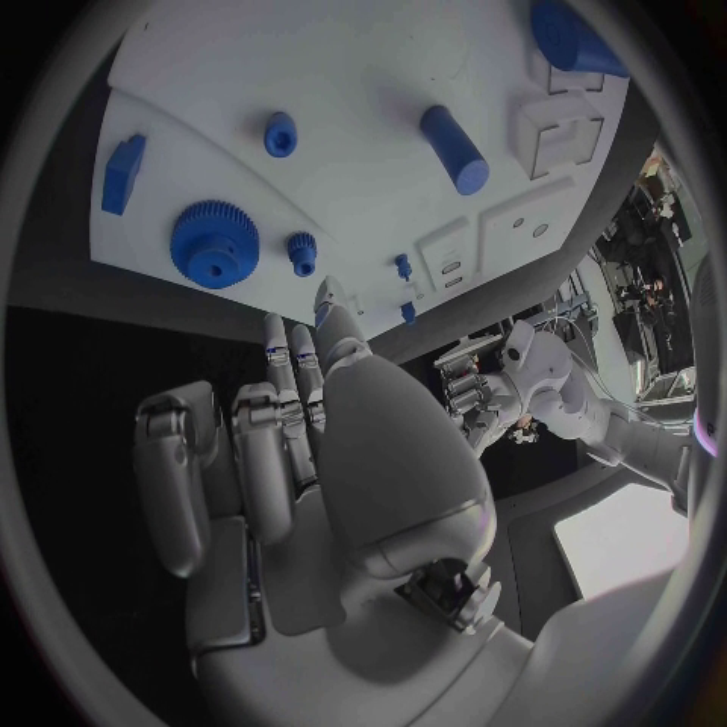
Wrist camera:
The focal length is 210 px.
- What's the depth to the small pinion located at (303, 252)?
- Depth: 129 mm.
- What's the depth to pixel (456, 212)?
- Depth: 137 mm.
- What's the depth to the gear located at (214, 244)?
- Depth: 92 mm.
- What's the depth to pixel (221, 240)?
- Depth: 95 mm.
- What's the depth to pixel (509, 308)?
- Depth: 454 mm.
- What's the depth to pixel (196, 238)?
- Depth: 89 mm.
